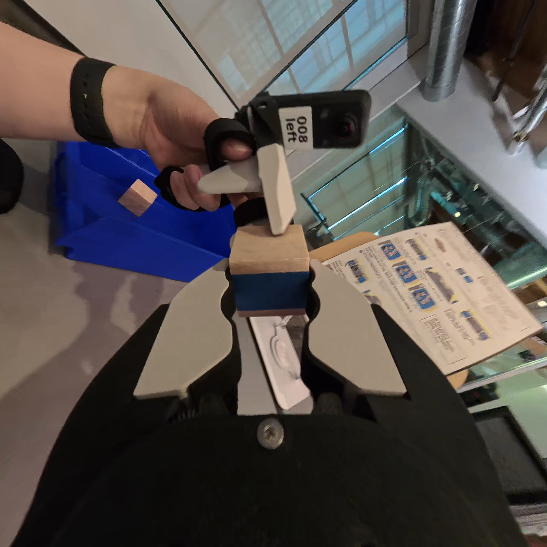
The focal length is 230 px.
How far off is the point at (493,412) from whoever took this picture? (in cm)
I'd estimate 65.5 cm.
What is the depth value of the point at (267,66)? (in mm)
Approximately 2484 mm.
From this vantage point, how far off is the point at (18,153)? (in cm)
Close to 29.0 cm.
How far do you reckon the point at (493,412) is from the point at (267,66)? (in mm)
My estimate is 3284 mm.
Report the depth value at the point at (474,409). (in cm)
I'd say 311.3 cm.
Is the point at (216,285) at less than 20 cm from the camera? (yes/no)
yes
